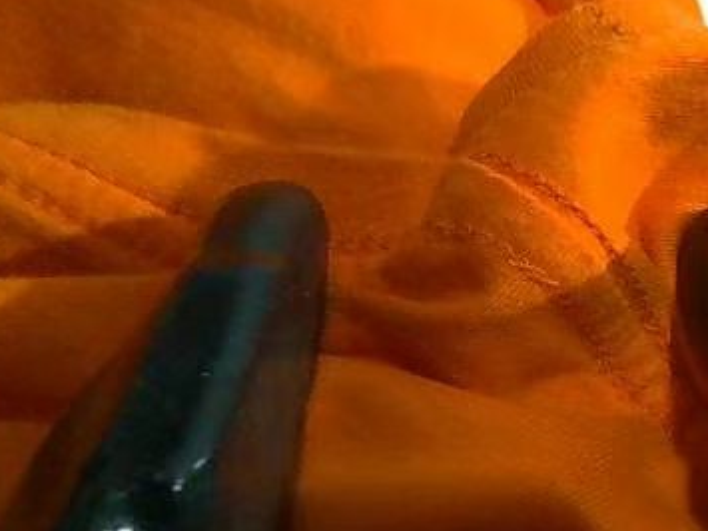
Estimate the real-world distance between the surface at <579, 510> and the surface at <264, 350>. Report lengths in inches.
1.4 inches
How far apart are the surface at <503, 398> and the surface at <304, 178> in real space, point to point? Report lengths in inches.
1.5 inches
Find the distance between the surface at <264, 350> and the camera. Report lengths in inches.
2.8 inches
Work out how far the surface at <304, 178> is from the camera's viewpoint. Report lengths in inches.
4.3 inches
How much is the distance from the surface at <383, 374> to the surface at <14, 120>? Report lengths in inches.
2.2 inches
Which one is closer to the lens, the surface at <579, 510> or the surface at <14, 120>, in this image?
The surface at <579, 510>
Compute the depth of the surface at <383, 374> in camera coordinates. Report lengths in inches.
3.7 inches
